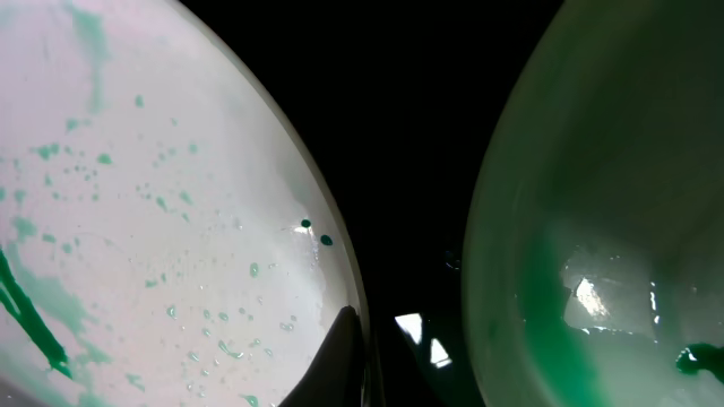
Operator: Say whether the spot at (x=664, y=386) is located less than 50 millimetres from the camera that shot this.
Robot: nope
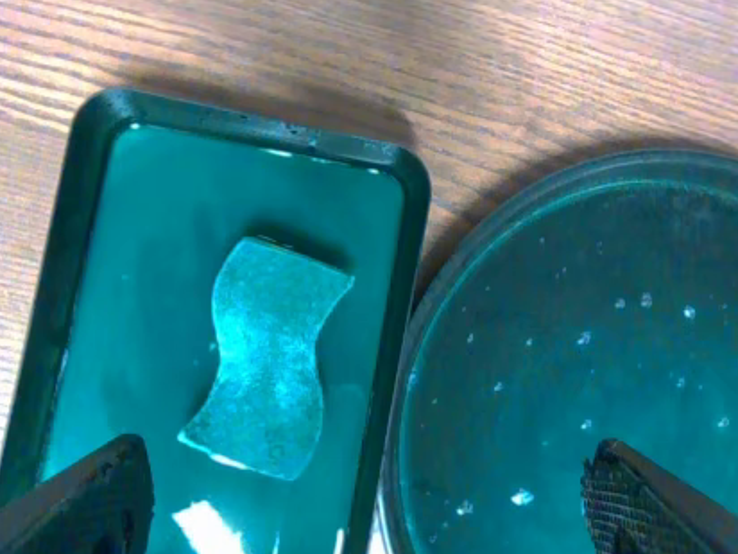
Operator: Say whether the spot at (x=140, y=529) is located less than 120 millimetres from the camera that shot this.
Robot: yep
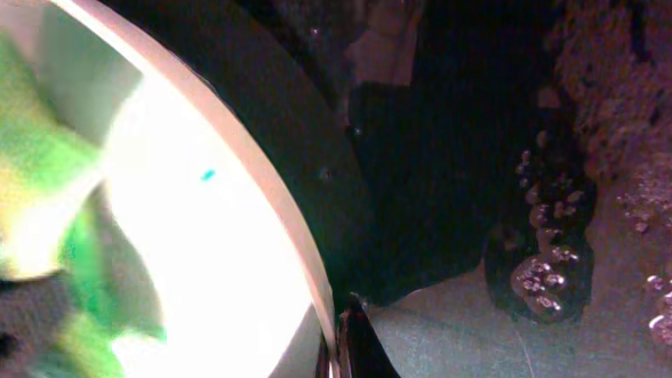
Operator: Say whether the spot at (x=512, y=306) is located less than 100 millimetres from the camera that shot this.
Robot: yep
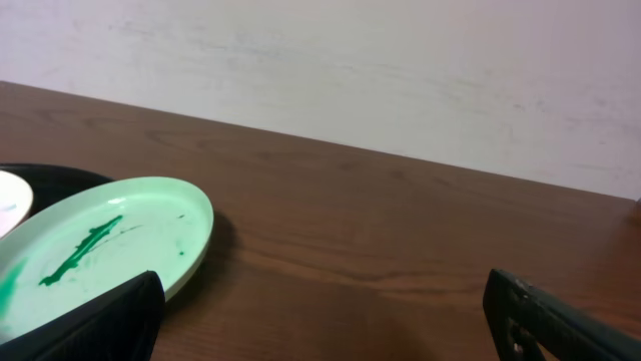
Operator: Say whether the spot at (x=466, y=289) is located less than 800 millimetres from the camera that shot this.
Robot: yep
